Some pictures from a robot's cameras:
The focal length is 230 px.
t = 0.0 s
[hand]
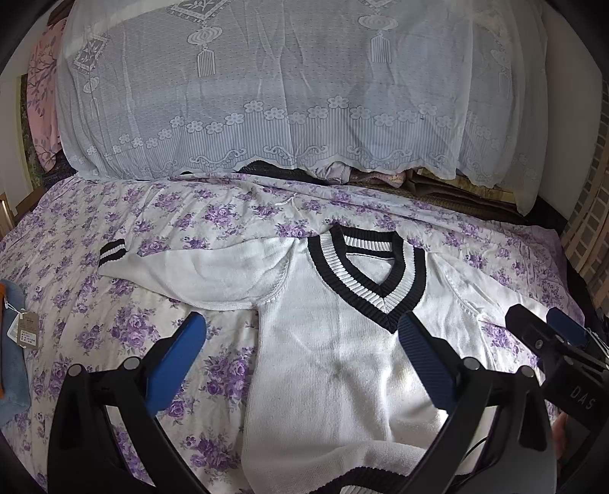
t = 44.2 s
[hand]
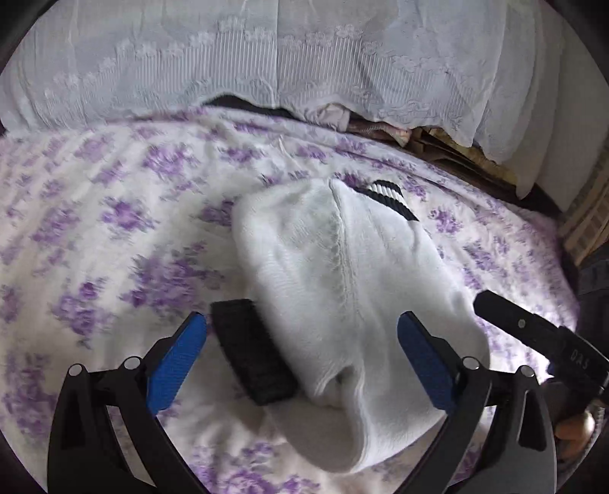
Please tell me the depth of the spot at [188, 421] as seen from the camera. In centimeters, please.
The spot at [188, 421] sits about 9.4 cm away.

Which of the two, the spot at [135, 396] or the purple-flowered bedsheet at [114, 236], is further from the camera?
The purple-flowered bedsheet at [114, 236], by depth.

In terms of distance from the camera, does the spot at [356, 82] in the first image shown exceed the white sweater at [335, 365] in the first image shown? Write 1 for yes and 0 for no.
1

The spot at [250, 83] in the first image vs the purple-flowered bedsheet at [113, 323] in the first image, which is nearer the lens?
The purple-flowered bedsheet at [113, 323] in the first image, by the look of it.

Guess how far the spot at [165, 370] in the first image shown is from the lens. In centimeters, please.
It's about 6.5 cm away.

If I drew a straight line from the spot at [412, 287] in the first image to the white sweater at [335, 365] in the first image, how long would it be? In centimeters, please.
The distance is about 19.3 cm.

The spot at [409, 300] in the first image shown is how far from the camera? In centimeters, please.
32.7 cm from the camera.

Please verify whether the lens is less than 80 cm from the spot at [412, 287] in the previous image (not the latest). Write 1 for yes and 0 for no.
1

